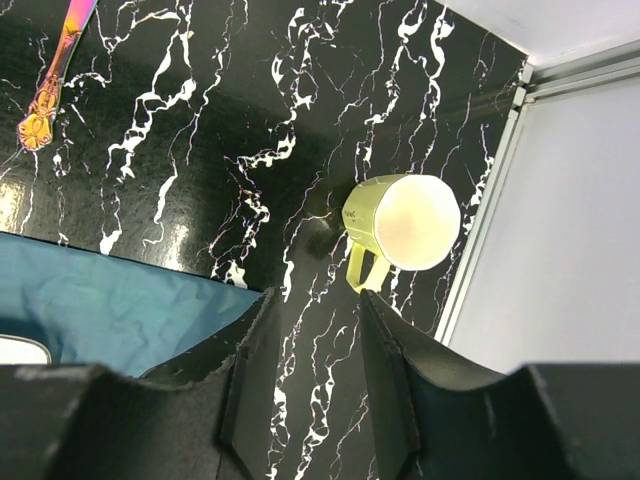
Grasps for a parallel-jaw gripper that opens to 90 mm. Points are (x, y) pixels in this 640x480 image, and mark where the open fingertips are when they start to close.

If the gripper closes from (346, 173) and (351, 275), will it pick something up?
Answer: No

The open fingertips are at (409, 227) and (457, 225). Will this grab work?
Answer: Yes

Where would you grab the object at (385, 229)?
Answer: [[390, 170], [394, 268]]

